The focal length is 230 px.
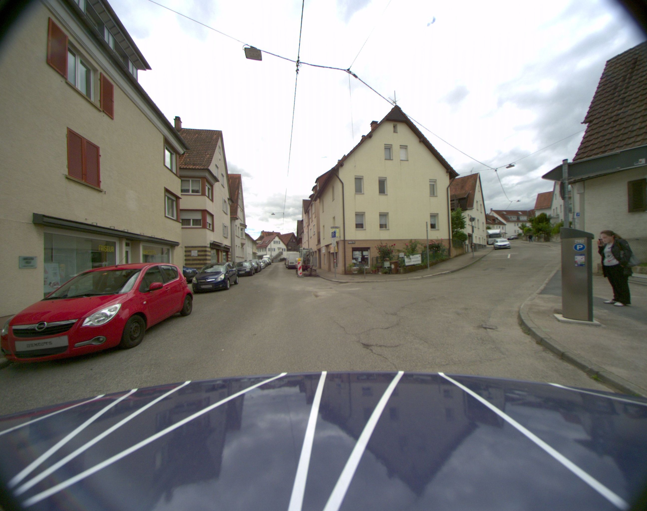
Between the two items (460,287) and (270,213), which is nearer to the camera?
(460,287)

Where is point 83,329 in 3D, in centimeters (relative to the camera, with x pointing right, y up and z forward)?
(-373, -111, 351)

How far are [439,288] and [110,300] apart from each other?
10593mm

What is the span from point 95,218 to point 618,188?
1894 centimetres

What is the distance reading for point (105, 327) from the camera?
3715 mm

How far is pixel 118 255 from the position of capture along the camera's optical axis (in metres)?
9.16

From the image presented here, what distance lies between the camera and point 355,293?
993 centimetres

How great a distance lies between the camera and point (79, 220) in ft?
24.0

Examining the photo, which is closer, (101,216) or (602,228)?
(101,216)

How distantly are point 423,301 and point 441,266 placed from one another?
35.4 feet

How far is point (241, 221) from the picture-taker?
38339mm

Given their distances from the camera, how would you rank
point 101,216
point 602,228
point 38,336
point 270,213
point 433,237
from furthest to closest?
point 270,213, point 433,237, point 602,228, point 101,216, point 38,336

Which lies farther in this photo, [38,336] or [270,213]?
[270,213]

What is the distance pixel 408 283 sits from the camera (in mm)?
12266

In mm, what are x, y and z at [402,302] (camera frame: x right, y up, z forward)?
(2604, -1490, 7581)

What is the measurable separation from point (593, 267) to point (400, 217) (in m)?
16.0

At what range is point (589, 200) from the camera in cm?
911

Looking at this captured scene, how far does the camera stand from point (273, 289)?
39.0ft

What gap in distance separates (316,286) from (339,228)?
771 cm

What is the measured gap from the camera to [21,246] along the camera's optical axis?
18.6 ft

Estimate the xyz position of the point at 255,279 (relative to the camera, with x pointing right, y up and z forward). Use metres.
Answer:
(-5.50, -1.70, 17.95)

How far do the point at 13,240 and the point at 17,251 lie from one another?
27 cm

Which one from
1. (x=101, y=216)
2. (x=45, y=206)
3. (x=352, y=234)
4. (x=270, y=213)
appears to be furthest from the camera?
(x=270, y=213)
